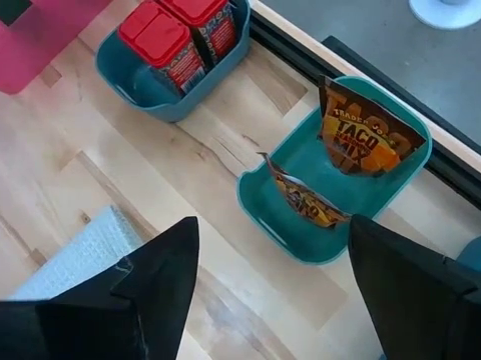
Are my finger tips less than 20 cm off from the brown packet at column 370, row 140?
Yes
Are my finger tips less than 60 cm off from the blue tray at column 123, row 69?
Yes
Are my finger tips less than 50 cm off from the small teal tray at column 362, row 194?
Yes
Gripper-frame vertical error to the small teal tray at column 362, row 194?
Down: 6.9 cm
